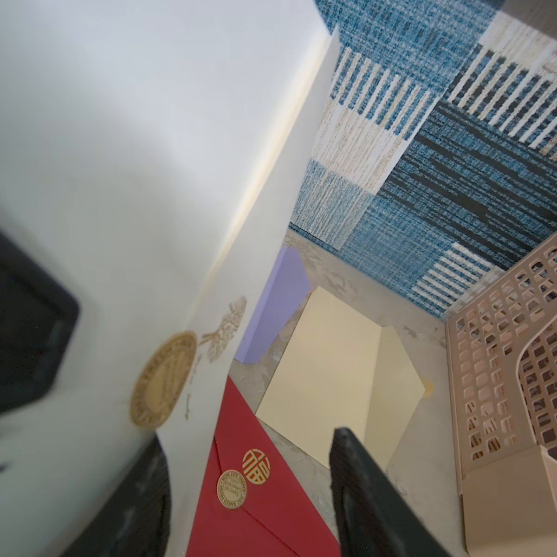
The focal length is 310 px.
> left or right: which way does the round gold seal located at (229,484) go to reach the cream envelope located at (344,379)?
right
> Considering only width, is the cream envelope located at (344,379) narrow enough to pass between fingers opened to 0.27 m? Return a boolean.
true
> Which vertical direction in the frame gets the red envelope located at (276,525) over to the cream envelope located at (344,379)?
up
